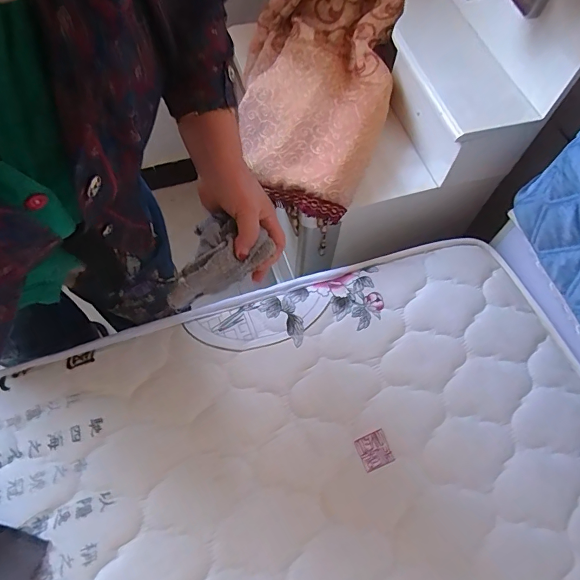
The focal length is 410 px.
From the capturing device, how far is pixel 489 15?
2.270 ft

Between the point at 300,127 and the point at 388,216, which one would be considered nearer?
the point at 300,127

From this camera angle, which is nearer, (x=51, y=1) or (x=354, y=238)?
(x=51, y=1)

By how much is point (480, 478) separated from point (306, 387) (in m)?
0.270

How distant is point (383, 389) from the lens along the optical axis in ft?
2.092

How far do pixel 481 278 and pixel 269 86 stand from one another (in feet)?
1.609

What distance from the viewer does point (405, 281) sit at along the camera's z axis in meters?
0.723

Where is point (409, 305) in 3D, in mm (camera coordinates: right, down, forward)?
(203, 26, 702)

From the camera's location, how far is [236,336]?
66.5 cm

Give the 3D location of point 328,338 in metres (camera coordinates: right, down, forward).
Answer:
(0.063, 0.079, 0.671)

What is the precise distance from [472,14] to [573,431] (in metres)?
0.713

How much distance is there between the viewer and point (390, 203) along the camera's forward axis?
0.929m

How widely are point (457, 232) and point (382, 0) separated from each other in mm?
468

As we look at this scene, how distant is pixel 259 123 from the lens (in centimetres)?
68.7

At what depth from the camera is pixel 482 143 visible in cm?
75.2

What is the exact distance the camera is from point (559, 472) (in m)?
0.585

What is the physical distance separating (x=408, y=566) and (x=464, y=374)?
0.281 m

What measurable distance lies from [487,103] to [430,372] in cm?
48.3

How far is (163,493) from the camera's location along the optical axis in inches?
21.91

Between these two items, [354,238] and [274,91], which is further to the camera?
[354,238]

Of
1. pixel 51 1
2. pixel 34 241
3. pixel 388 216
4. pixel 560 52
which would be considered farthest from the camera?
pixel 388 216

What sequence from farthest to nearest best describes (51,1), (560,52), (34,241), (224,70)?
(560,52) > (224,70) > (34,241) > (51,1)

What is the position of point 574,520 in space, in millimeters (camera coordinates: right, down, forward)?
(386, 312, 560)
